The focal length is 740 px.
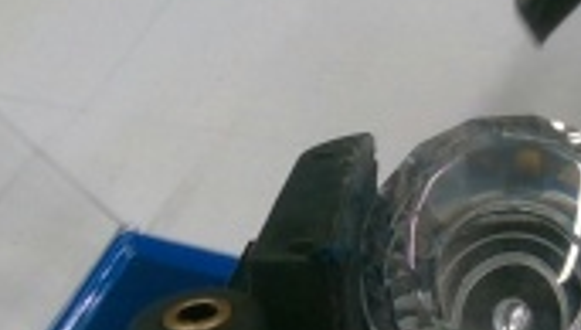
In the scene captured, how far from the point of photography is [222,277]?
255mm

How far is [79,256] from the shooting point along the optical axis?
0.970ft

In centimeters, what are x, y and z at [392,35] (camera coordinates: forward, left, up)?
(34.3, -4.7, 5.9)

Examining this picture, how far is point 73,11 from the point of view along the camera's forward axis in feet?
1.339

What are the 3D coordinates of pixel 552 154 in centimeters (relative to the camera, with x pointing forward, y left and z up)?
(9.3, -3.4, 0.2)

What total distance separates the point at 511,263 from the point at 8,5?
1.247 feet

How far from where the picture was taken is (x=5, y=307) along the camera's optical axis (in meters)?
0.288

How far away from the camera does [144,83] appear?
0.358 m

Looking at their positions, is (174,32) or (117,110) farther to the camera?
(174,32)

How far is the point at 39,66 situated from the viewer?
38.2 centimetres

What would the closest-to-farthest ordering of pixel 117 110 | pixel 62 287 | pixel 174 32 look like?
1. pixel 62 287
2. pixel 117 110
3. pixel 174 32

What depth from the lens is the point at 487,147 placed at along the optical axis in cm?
9.6

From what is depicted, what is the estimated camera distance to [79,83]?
36.8cm

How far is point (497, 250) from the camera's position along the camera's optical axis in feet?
0.306

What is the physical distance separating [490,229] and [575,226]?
0.44 inches

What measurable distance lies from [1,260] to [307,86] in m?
0.136

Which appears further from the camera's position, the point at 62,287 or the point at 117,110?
the point at 117,110

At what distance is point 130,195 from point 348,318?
0.239 meters

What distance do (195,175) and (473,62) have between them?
0.412ft

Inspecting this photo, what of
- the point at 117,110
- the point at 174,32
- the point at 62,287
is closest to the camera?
the point at 62,287

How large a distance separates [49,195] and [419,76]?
15.7 centimetres

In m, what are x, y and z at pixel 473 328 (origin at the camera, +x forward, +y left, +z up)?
(0.089, -0.023, -0.020)
